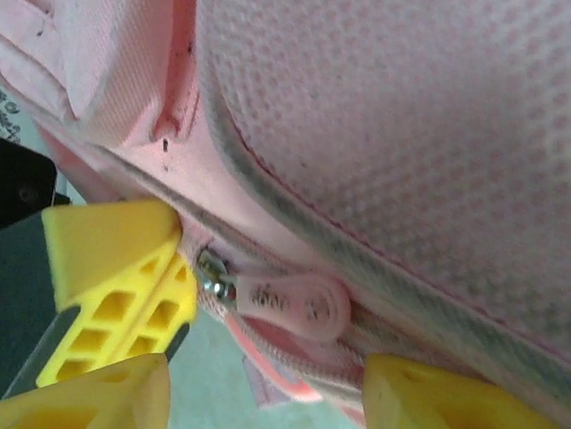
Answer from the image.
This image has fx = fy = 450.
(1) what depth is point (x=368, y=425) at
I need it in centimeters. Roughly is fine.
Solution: 9 cm
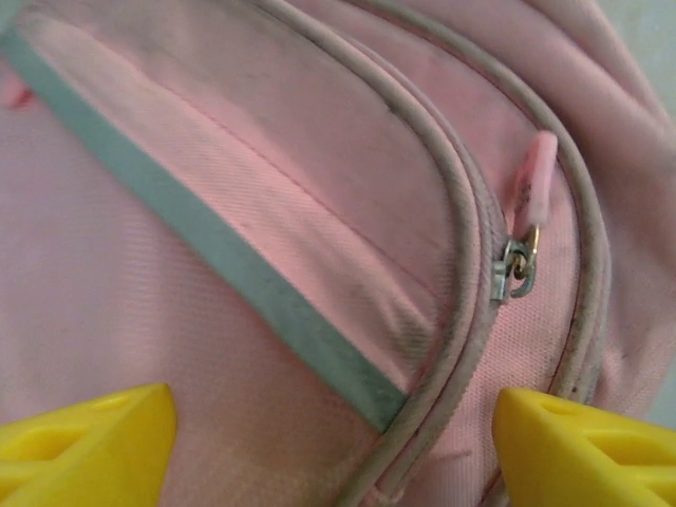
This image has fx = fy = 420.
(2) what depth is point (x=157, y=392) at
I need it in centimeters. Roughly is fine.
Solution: 9 cm
